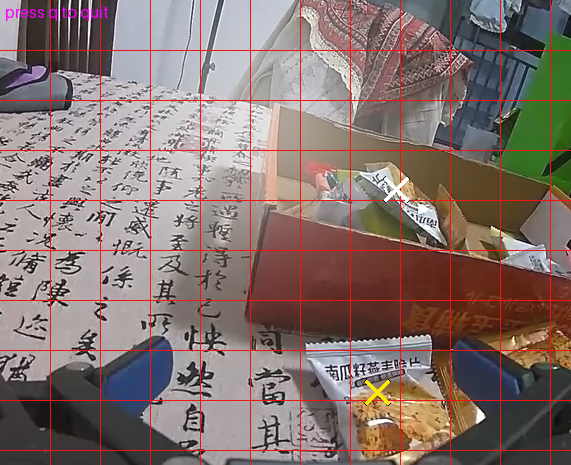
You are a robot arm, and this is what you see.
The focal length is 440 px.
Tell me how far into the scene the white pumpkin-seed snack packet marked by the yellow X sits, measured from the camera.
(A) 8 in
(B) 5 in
(A) 8 in
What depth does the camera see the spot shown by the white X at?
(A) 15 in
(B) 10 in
(B) 10 in
